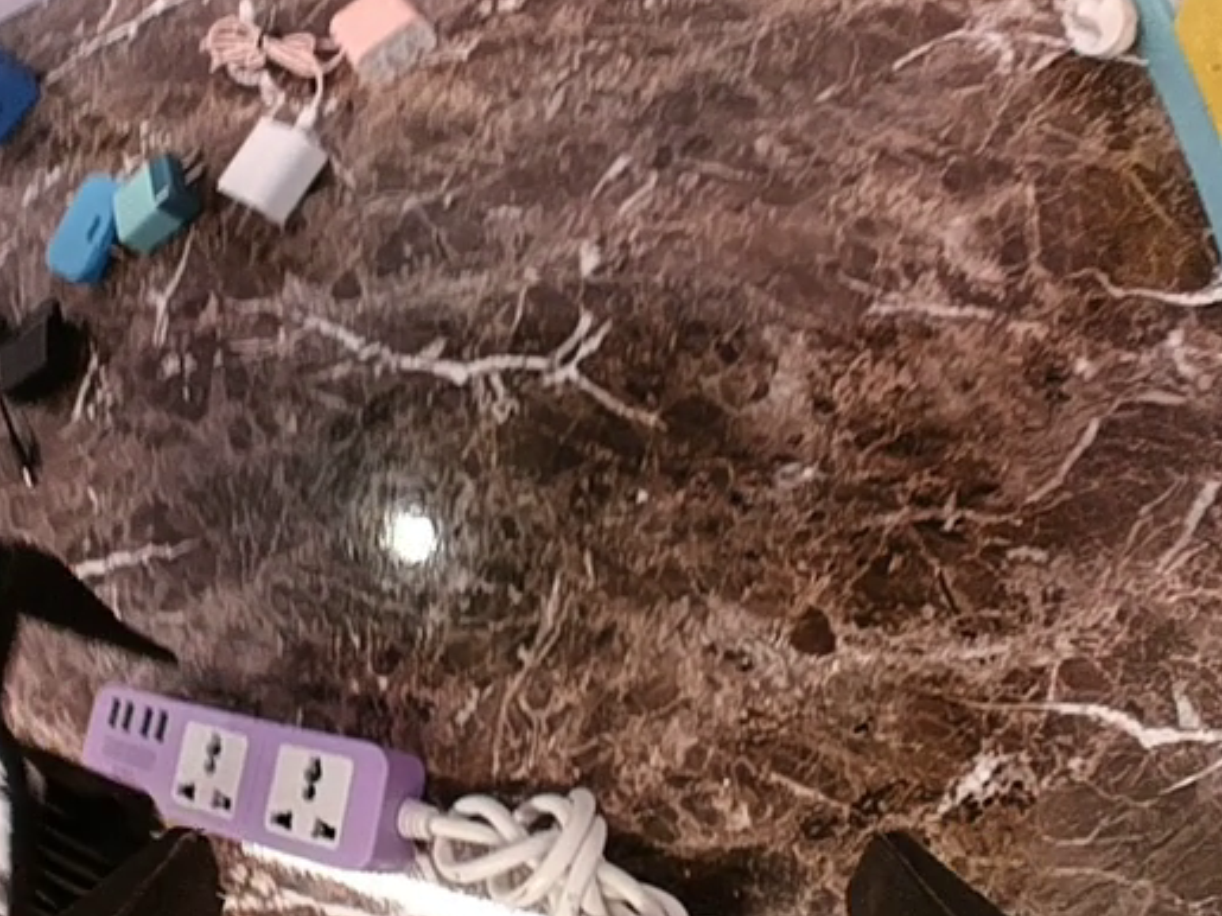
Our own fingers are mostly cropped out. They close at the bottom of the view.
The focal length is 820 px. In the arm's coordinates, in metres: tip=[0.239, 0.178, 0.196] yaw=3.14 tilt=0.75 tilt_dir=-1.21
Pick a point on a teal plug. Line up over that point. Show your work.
Teal plug: pixel (160, 200)
Going straight down, the gripper lands at: (712, 748)
Gap right in the picture ≈ -0.264 m
Gap up in the picture ≈ 0.266 m
Picture right, in the arm's axes = (cos(yaw), sin(yaw)) = (cos(3.14), sin(3.14)) = (-1.000, 0.002)
Picture up, in the arm's axes = (-sin(yaw), cos(yaw)) = (-0.002, -1.000)
Move = gap right × picture right + gap up × picture up = -0.264 × (-1.000, 0.002) + 0.266 × (-0.002, -1.000) = (0.263, -0.267) m
Target = tip + move = (0.239, 0.178) + (0.263, -0.267) = (0.502, -0.089) m
Length of the move = √(0.263² + (-0.267)²) = 0.375 m
Lined up before moving (within 0.02 m)? 0.375 ≥ 0.02, so no
